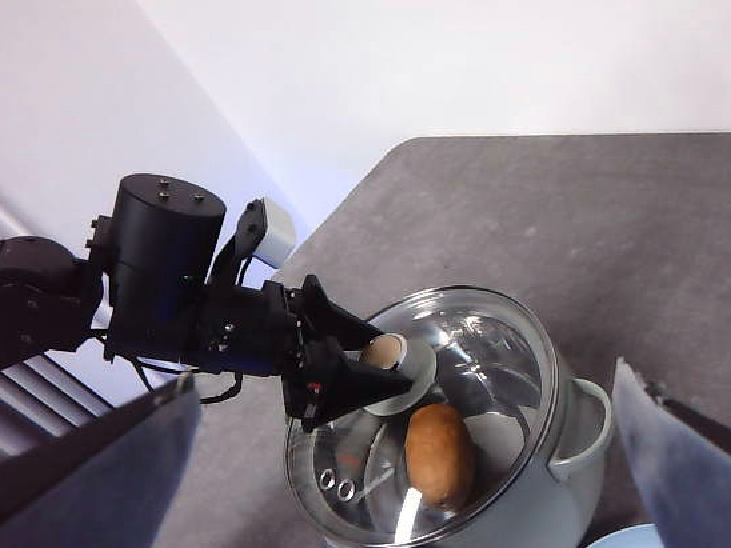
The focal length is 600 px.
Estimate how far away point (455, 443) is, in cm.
48.1
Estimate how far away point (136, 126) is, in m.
1.370
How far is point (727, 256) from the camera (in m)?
0.610
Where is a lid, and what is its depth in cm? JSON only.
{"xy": [346, 470], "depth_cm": 53.5}
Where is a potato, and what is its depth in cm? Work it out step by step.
Position in the image: (438, 446)
Endpoints: (439, 404), (439, 507)
Apparent size = 507 − 404 = 103 px
Actual size ≈ 8.2 cm
Depth = focal length × actual size / apparent size = 600 × 8.2 / 103 = 47.8 cm
